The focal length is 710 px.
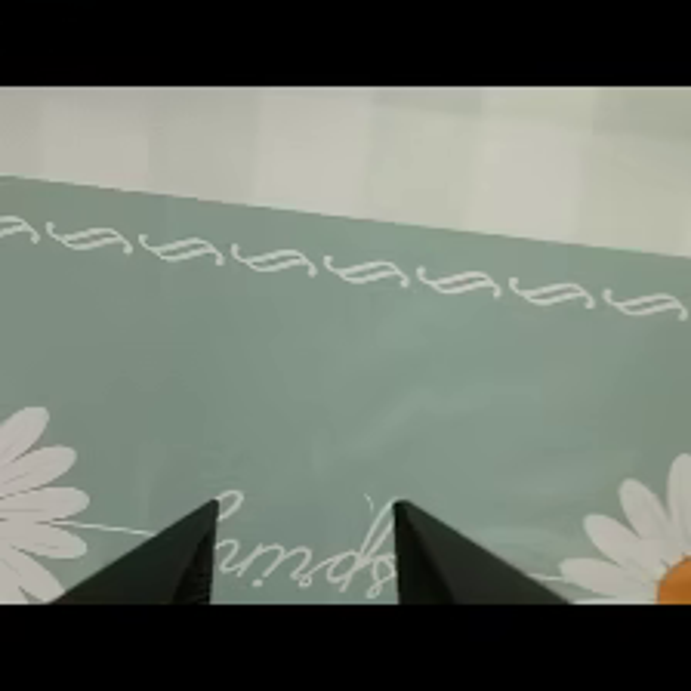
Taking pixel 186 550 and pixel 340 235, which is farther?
pixel 340 235

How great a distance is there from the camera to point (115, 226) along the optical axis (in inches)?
10.80

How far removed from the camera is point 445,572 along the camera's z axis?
5.91 inches

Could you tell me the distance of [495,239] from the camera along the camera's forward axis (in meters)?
0.271

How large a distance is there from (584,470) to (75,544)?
216mm

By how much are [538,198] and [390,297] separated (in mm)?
66

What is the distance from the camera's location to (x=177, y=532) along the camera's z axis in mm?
167

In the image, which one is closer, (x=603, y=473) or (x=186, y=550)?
(x=186, y=550)

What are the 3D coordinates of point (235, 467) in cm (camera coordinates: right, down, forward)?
(-2.7, 3.5, 29.3)

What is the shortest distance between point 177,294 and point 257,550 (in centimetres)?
11.3

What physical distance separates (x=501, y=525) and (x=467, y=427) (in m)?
0.045

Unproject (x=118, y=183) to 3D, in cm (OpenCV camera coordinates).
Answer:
(-6.9, -7.7, 27.1)

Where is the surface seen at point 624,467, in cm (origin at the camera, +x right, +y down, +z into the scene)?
(13.2, 3.4, 28.8)

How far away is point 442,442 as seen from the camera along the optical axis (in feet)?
0.944

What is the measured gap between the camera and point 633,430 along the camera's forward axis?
0.285 m

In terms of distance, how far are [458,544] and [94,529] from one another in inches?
7.49

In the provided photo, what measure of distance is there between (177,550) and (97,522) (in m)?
0.160

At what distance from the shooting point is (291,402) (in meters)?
0.286

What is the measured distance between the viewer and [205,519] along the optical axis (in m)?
0.176

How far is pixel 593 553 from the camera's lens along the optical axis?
0.295 meters
